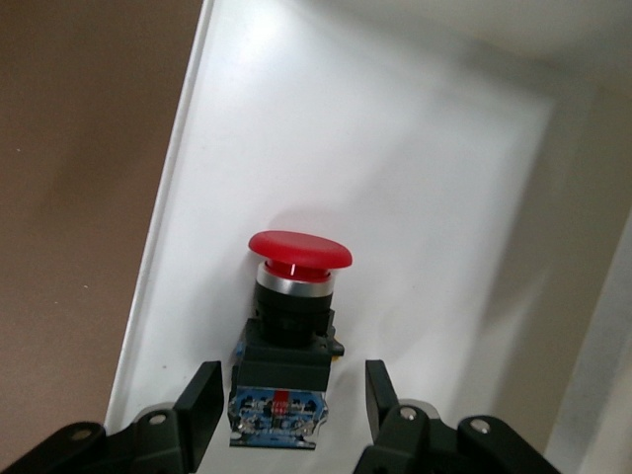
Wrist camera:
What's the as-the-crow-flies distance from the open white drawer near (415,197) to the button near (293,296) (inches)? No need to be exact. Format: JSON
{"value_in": 3}
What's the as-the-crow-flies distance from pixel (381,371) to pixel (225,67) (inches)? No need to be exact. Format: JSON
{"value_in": 5}
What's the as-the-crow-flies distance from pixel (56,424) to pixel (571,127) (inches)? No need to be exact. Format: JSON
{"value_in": 16}
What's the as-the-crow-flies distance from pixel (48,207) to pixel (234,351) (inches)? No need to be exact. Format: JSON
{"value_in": 8}
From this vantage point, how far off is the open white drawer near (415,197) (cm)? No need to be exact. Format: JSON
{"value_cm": 17}
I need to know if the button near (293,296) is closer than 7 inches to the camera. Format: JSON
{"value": true}
